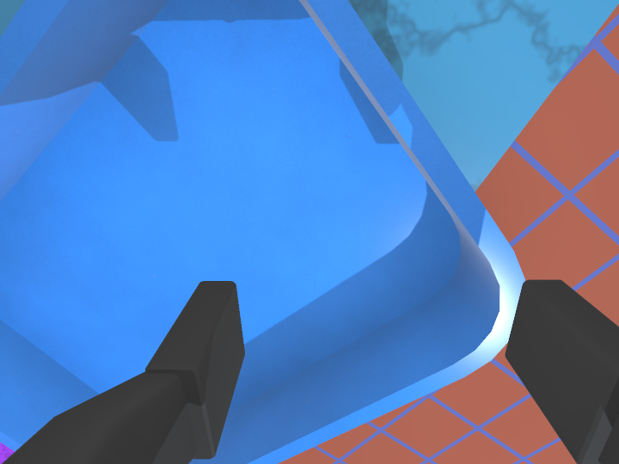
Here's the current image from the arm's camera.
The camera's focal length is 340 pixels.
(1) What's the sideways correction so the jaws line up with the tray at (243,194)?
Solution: left: 4.6 cm
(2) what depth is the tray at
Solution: around 14.1 cm
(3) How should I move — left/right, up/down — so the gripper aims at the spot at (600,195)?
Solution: right: 9.5 cm, up: 1.4 cm
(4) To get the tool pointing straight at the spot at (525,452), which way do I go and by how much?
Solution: right: 10.5 cm, down: 13.8 cm
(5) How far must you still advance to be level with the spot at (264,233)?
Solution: around 6.4 cm
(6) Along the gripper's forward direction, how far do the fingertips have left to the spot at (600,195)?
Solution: around 6.3 cm
